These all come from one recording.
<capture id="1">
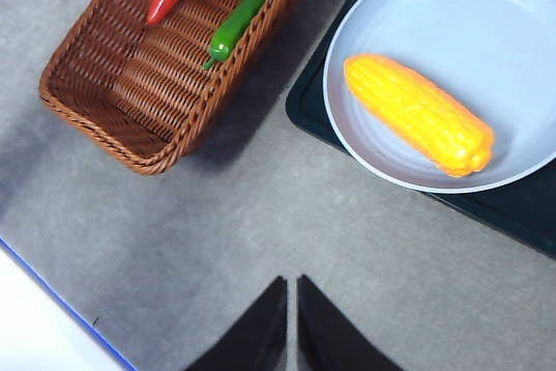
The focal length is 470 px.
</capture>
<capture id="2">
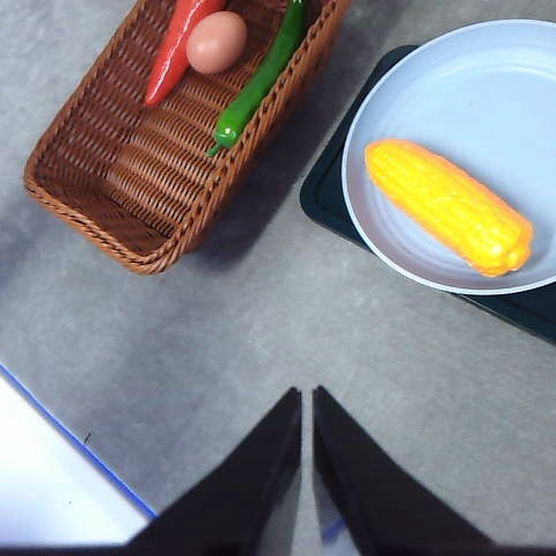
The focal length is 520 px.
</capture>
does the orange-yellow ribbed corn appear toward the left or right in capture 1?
right
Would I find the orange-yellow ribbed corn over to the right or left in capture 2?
right
